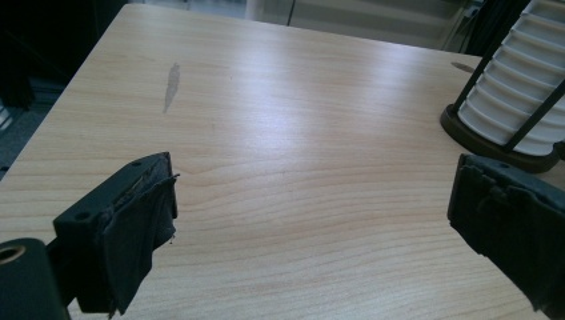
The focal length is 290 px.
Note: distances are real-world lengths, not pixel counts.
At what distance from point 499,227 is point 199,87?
237 millimetres

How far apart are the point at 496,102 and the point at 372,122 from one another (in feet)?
0.342

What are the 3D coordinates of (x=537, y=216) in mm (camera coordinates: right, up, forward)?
(58, -13, 65)

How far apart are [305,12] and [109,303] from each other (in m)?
1.719

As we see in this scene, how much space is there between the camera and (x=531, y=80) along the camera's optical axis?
225 mm

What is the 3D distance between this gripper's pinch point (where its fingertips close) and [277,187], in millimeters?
68

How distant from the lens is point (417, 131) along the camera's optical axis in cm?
27.8

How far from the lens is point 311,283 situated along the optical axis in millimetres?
133

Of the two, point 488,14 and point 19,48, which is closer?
point 19,48

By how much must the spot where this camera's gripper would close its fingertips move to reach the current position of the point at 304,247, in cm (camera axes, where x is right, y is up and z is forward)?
(0.1, -3.8, 3.6)

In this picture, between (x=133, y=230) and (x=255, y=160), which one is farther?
(x=255, y=160)

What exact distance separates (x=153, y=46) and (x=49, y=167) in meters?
0.197

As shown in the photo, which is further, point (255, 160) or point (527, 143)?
point (527, 143)

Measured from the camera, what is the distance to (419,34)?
1.770 metres

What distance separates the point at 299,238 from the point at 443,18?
81.08 inches

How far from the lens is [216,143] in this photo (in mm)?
200

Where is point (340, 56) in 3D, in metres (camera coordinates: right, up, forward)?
(0.084, 0.145, 0.408)

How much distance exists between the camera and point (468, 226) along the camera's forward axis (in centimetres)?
8.4

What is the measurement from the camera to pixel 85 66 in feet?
0.804

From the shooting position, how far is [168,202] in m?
0.083

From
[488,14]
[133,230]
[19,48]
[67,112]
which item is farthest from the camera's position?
[488,14]

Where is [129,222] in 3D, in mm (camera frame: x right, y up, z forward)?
(-34, -14, 66)

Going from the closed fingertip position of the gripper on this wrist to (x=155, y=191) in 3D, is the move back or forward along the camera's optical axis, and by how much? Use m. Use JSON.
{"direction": "back", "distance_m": 0.036}

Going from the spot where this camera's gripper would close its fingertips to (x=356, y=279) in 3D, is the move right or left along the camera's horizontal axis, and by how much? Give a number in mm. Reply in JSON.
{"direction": "right", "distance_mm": 26}

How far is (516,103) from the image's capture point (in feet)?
0.779

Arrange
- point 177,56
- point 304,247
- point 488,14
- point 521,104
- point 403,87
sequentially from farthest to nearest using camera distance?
point 488,14 > point 403,87 > point 177,56 > point 521,104 > point 304,247

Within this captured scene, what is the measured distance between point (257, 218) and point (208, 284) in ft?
0.145
